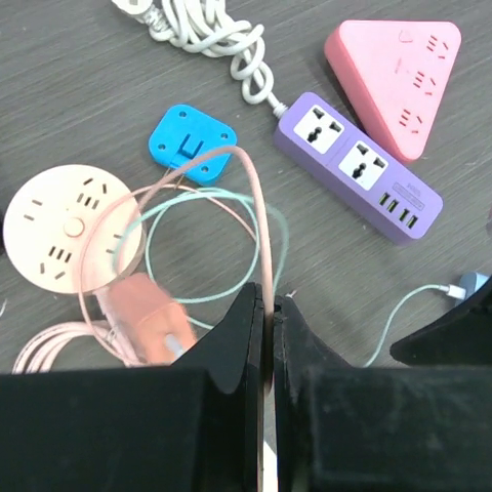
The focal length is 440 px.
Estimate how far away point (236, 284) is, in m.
0.37
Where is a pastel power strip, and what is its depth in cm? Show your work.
Location: (321, 140)
Edge pixels: (286, 111), (428, 228)
Size in pixels = √((428 − 286)² + (228 − 111)²) = 184 px
Actual size ≈ 15.8 cm
Distance = focal length × actual size ÷ size in pixels = 440 × 15.8 ÷ 184 = 37.8 cm
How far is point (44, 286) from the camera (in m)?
0.33
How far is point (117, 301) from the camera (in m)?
0.34
